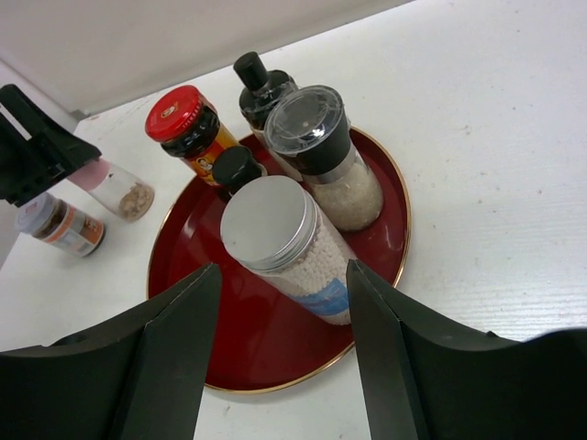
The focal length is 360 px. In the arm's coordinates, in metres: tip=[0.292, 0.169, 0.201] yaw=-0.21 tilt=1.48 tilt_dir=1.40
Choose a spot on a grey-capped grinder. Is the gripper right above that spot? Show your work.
Grey-capped grinder: pixel (307, 129)
Going straight down, the gripper lands at: (392, 361)
Offset right in the image ≈ -0.003 m
Offset up in the image ≈ 0.127 m
Image right, in the arm's axes = (cos(yaw), sin(yaw)) = (cos(-0.21), sin(-0.21)) = (0.978, -0.208)
Image up, in the arm's axes = (-sin(yaw), cos(yaw)) = (0.208, 0.978)
Move = offset right · image right + offset up · image up = -0.003 · (0.978, -0.208) + 0.127 · (0.208, 0.978) = (0.023, 0.125) m
Target = tip + move = (0.292, 0.169) + (0.023, 0.125) = (0.315, 0.294) m
Length of the move = √(0.023² + 0.125²) = 0.127 m
Lined up (within 0.02 m)? 0.127 ≥ 0.02, so no
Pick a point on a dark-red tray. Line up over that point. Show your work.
Dark-red tray: pixel (261, 337)
Going straight down, the gripper lands at: (392, 361)
Offset right in the image ≈ -0.117 m
Offset up in the image ≈ 0.034 m
Image right, in the arm's axes = (cos(yaw), sin(yaw)) = (cos(-0.21), sin(-0.21)) = (0.978, -0.208)
Image up, in the arm's axes = (-sin(yaw), cos(yaw)) = (0.208, 0.978)
Move = offset right · image right + offset up · image up = -0.117 · (0.978, -0.208) + 0.034 · (0.208, 0.978) = (-0.107, 0.058) m
Target = tip + move = (0.292, 0.169) + (-0.107, 0.058) = (0.185, 0.227) m
Length of the move = √((-0.107)² + 0.058²) = 0.122 m
Already lined up (within 0.02 m)? 0.122 ≥ 0.02, so no
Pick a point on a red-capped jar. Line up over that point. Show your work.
Red-capped jar: pixel (183, 115)
Going straight down, the gripper lands at: (392, 361)
Offset right in the image ≈ -0.121 m
Offset up in the image ≈ 0.200 m
Image right, in the arm's axes = (cos(yaw), sin(yaw)) = (cos(-0.21), sin(-0.21)) = (0.978, -0.208)
Image up, in the arm's axes = (-sin(yaw), cos(yaw)) = (0.208, 0.978)
Move = offset right · image right + offset up · image up = -0.121 · (0.978, -0.208) + 0.200 · (0.208, 0.978) = (-0.077, 0.221) m
Target = tip + move = (0.292, 0.169) + (-0.077, 0.221) = (0.215, 0.390) m
Length of the move = √((-0.077)² + 0.221²) = 0.234 m
Already lined up (within 0.02 m)? 0.234 ≥ 0.02, so no
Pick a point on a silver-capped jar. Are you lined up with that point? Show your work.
Silver-capped jar: pixel (269, 223)
Going straight down, the gripper lands at: (392, 361)
Offset right in the image ≈ -0.023 m
Offset up in the image ≈ 0.047 m
Image right, in the arm's axes = (cos(yaw), sin(yaw)) = (cos(-0.21), sin(-0.21)) = (0.978, -0.208)
Image up, in the arm's axes = (-sin(yaw), cos(yaw)) = (0.208, 0.978)
Move = offset right · image right + offset up · image up = -0.023 · (0.978, -0.208) + 0.047 · (0.208, 0.978) = (-0.013, 0.051) m
Target = tip + move = (0.292, 0.169) + (-0.013, 0.051) = (0.279, 0.220) m
Length of the move = √((-0.013)² + 0.051²) = 0.053 m
Lined up (within 0.02 m)? 0.053 ≥ 0.02, so no
